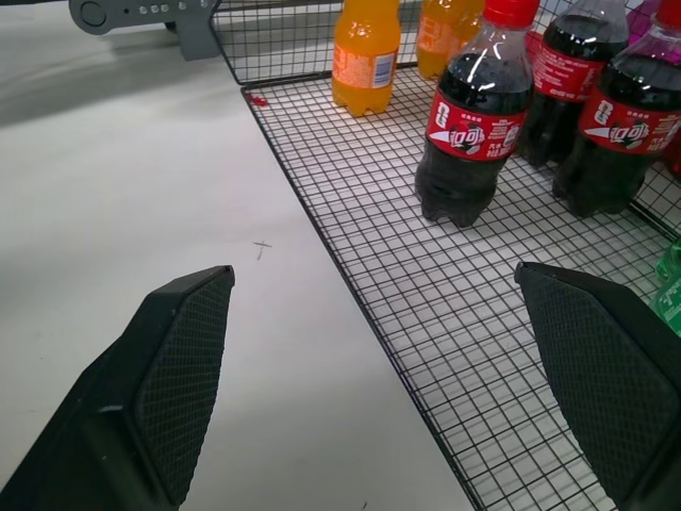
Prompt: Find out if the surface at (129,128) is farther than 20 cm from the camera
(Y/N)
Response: Y.

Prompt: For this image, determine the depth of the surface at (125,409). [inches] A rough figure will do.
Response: 2 in.

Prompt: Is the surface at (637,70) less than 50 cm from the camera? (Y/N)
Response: Y.

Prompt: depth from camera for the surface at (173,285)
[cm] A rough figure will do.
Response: 8 cm.

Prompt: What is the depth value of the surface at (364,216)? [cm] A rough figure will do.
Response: 33 cm.

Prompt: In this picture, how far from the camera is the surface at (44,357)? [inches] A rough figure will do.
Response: 9 in.

